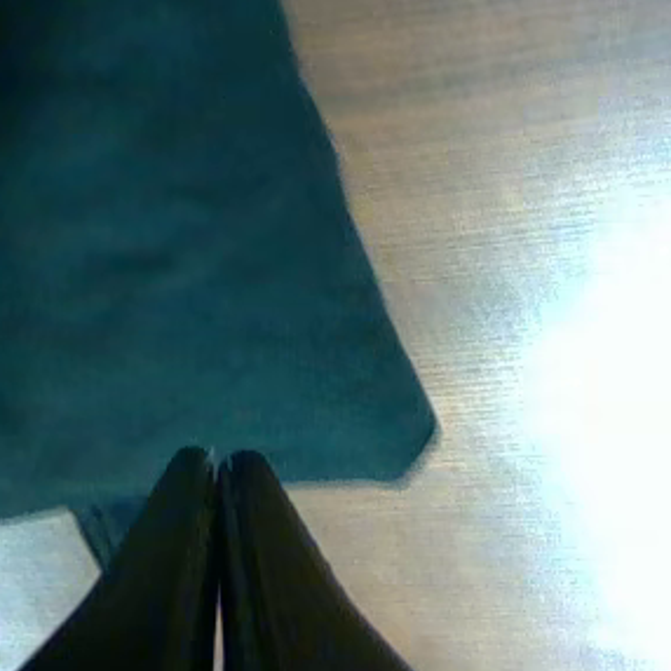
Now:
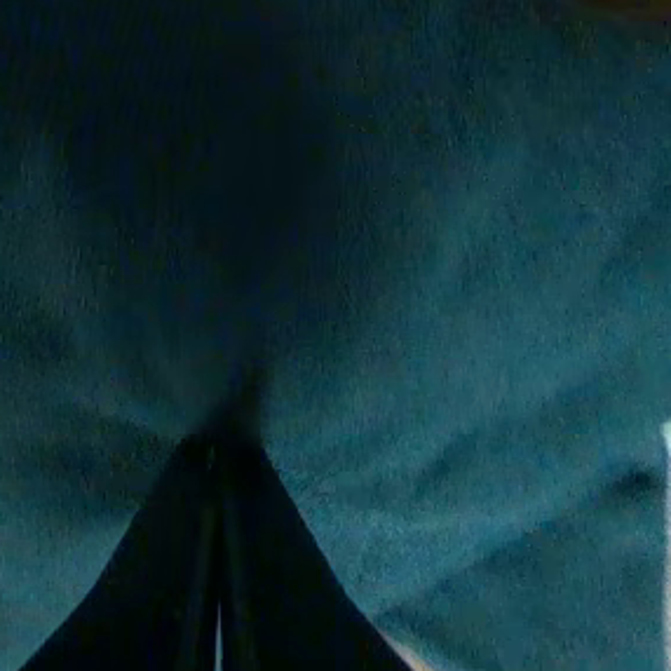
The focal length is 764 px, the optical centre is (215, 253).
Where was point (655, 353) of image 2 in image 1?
[371, 375]
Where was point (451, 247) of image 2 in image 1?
[260, 320]
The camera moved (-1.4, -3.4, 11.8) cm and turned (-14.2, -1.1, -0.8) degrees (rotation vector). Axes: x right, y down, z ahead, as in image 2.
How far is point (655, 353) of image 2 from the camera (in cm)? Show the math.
Same point in image 1: (371, 375)
Lens distortion: small
Corrected for the turn = (371, 375) rotated by (14.2, 1.1, 0.8) degrees = (385, 187)
Shift in x = 385 - 655 = -270 px
Pixels from centre = 385 - 215 = 170 px
Depth = (focal length × move right - pixels from centre × move ahead) / shift = (764 × (-1.4) - 170 × 11.8) / (-270) = (-1069.6 - 2006) / (-270) = -3075.6 / (-270) = 11.4 cm
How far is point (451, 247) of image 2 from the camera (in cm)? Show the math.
Same point in image 1: (260, 320)
Lens distortion: small
Corrected for the turn = (260, 320) rotated by (14.2, 1.1, 0.8) degrees = (276, 130)
Shift in x = 276 - 451 = -175 px
Pixels from centre = 276 - 215 = 61 px
Depth = (focal length × move right - pixels from centre × move ahead) / shift = (764 × (-1.4) - 61 × 11.8) / (-175) = (-1069.6 - 719.8) / (-175) = -1789.4 / (-175) = 10.2 cm
